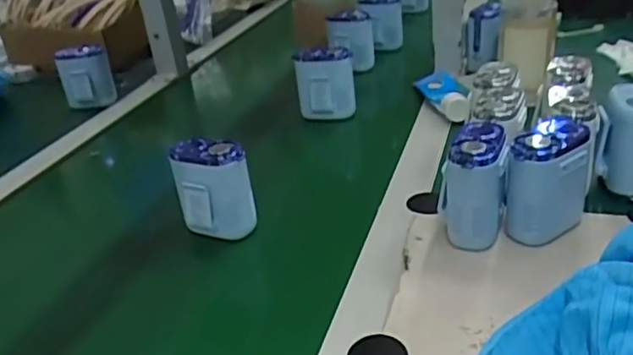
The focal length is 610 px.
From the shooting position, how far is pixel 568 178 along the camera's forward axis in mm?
456

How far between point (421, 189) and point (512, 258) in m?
0.131

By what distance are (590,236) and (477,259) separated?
0.101m

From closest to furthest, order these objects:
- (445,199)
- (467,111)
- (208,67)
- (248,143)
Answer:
1. (445,199)
2. (467,111)
3. (248,143)
4. (208,67)

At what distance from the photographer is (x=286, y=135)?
1.067 meters

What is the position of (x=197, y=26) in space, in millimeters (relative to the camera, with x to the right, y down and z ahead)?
(-235, -298, 1200)

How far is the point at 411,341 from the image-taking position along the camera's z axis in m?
0.390

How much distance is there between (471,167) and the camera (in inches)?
17.18

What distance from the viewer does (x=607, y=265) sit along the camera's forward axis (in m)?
0.303

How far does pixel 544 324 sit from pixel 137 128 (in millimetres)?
842

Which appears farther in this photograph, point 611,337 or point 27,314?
point 27,314

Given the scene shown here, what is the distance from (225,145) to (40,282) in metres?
0.638

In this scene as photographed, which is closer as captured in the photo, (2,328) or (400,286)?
(400,286)

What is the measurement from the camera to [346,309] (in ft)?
1.348

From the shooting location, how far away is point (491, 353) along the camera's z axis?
0.955 feet

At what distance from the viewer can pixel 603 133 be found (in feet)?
1.704

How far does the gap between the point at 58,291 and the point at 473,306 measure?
80.0 cm

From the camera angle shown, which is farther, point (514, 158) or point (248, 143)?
point (248, 143)

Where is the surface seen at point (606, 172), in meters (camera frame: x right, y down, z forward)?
(0.254, -0.005, 0.533)

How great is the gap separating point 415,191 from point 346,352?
0.224 meters

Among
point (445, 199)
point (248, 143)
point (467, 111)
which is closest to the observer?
point (445, 199)

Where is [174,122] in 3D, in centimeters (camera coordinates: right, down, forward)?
(-25.1, -9.8, 107.7)

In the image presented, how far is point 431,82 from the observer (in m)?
0.830
